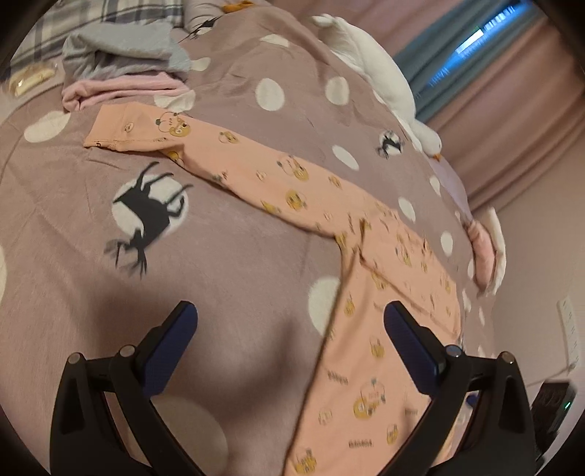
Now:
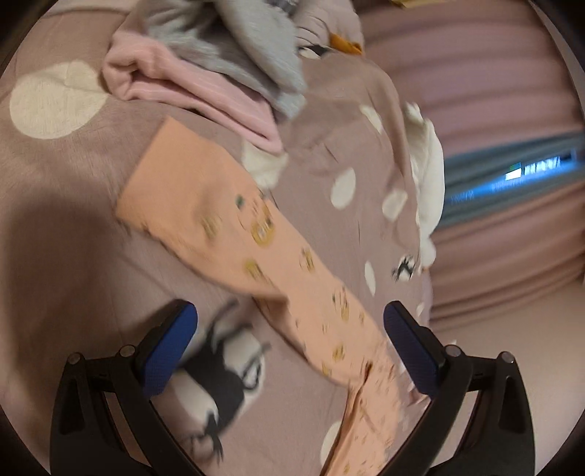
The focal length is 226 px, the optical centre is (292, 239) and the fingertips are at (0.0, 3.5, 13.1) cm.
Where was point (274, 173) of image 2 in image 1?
[187, 103]
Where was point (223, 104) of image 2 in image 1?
[130, 85]
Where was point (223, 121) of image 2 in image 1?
[137, 93]
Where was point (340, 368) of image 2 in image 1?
[305, 216]
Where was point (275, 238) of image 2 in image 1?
[190, 131]
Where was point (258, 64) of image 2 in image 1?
[141, 57]
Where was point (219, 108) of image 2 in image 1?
[130, 88]
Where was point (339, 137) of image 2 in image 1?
[240, 64]
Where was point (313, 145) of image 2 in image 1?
[221, 78]
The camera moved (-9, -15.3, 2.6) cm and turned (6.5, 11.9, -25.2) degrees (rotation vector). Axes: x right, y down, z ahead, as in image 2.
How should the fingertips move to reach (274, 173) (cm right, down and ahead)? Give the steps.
In image 1: (187, 103)
Lens distortion: too large to triangulate
Depth by eye: about 21.4 cm
Right of the camera: about -1.7 cm
Down from the camera: about -6.5 cm
Offset = (right, down, depth) - fingertips = (-1.7, -6.5, 21.4) - (0.0, 3.5, 13.1) = (-1.7, -10.0, 8.3) cm
Would closing now pinch that exact spot? no
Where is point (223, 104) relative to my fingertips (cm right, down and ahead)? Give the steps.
In image 1: (130, 85)
Lens distortion: too large to triangulate
Depth by eye: about 14.3 cm
Right of the camera: about -5.2 cm
Down from the camera: about -10.3 cm
Offset = (right, down, depth) - fingertips = (-5.2, -10.3, 14.3) - (0.0, 3.5, 13.1) = (-5.2, -13.8, 1.2) cm
Would closing now pinch that exact spot? no
